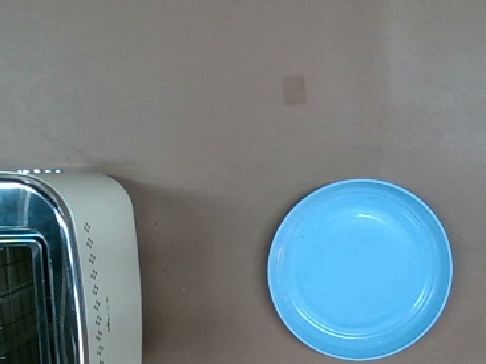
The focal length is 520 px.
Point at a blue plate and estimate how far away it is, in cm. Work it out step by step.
Location: (360, 263)
Opposite edges: (268, 269), (452, 269)
Span in pixels = 452 − 268 = 184 px
Actual span ≈ 19.7 cm
Depth = focal length × actual span / span in pixels = 520 × 19.7 / 184 = 55.7 cm
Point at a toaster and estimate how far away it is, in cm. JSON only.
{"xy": [41, 241], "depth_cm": 38.8}
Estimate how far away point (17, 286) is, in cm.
43.3
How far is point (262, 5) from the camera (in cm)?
53.7
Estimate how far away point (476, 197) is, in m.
0.563
